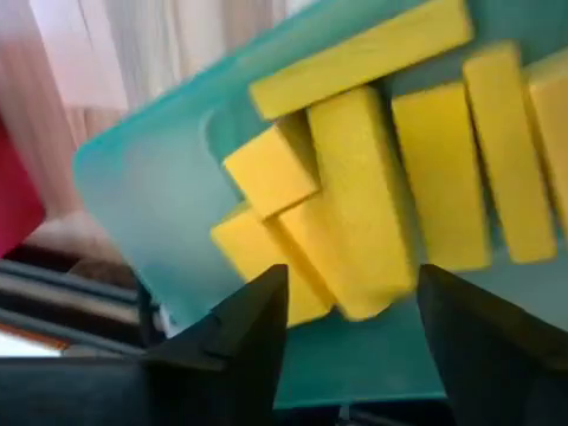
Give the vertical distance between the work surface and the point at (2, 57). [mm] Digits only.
0
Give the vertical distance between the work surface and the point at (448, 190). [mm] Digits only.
27
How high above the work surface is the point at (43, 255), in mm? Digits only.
0
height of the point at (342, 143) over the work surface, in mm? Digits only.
43
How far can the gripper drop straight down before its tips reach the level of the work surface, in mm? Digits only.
75
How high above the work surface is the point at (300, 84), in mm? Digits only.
38
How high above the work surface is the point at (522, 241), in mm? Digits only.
27
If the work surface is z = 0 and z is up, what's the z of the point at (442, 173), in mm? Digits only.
27
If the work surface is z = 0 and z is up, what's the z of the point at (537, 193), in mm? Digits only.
28
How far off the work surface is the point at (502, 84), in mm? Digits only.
28
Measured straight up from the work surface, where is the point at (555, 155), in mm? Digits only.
33
